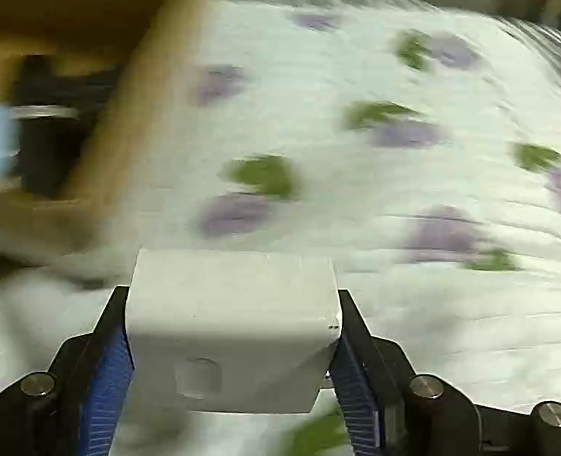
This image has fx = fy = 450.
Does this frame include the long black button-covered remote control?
no
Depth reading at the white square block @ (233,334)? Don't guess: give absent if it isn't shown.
~10.3 centimeters
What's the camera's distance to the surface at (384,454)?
~7.1 centimeters
